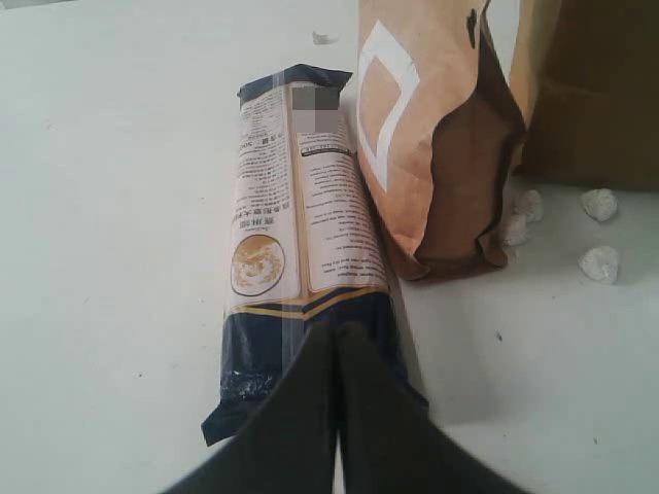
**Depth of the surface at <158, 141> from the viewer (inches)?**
16.4 in

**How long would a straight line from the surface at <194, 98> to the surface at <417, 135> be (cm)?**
29.7 cm

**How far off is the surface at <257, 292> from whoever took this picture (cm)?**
25.8 cm

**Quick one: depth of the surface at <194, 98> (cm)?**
46.0 cm

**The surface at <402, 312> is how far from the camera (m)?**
0.270 m

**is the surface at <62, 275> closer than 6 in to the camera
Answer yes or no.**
no

